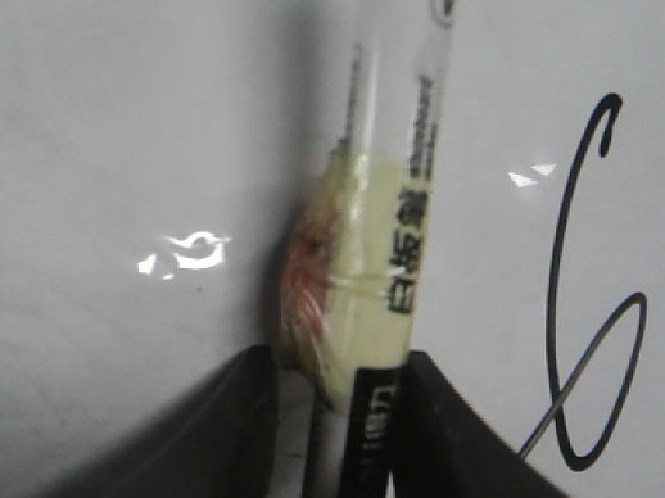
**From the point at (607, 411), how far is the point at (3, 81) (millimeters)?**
They're about 154 millimeters apart.

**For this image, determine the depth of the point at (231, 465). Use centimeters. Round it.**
Its depth is about 8 centimeters.

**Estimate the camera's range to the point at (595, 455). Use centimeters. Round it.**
Around 17 centimeters.

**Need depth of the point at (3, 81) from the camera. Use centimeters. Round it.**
I'd say 9 centimeters.

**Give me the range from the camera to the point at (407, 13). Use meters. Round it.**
It's roughly 0.08 meters from the lens.

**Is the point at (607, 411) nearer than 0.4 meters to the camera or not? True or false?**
true

